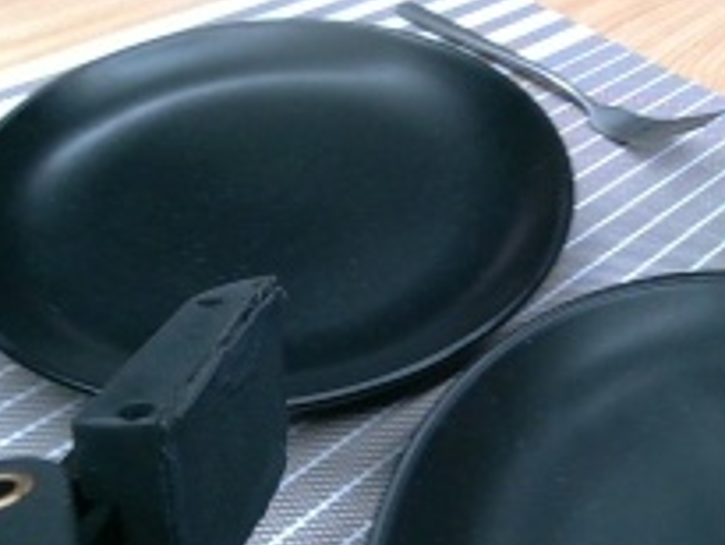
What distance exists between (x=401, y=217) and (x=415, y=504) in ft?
0.438

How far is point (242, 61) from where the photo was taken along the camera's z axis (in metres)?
0.342

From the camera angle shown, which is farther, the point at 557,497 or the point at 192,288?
the point at 192,288

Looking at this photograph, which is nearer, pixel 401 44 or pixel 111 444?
pixel 111 444

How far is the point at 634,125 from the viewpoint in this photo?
1.096 feet

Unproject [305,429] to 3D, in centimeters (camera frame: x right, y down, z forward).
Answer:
(-1.6, 4.7, 22.9)

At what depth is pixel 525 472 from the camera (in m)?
0.192

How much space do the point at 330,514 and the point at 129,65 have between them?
0.210m

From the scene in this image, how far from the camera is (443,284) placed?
25.6cm

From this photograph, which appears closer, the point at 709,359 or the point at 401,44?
the point at 709,359

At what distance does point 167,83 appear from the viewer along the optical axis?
1.092 feet

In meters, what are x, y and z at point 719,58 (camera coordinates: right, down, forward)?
(0.187, -0.112, 0.385)

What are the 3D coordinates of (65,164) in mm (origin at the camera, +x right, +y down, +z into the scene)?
(-109, -40, 301)

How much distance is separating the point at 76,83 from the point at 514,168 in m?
0.176

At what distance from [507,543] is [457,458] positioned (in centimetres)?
2.3

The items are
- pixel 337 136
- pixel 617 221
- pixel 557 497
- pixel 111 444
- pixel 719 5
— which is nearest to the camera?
pixel 111 444

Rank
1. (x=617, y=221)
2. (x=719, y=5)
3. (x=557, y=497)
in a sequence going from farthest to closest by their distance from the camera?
(x=719, y=5)
(x=617, y=221)
(x=557, y=497)

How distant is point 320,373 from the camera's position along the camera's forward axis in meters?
0.221

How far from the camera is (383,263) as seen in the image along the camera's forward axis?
267 mm

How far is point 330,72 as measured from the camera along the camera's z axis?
343 mm

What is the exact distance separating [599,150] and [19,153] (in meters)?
0.229

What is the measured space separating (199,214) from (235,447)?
21.3 cm

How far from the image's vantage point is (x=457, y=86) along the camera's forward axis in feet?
1.059
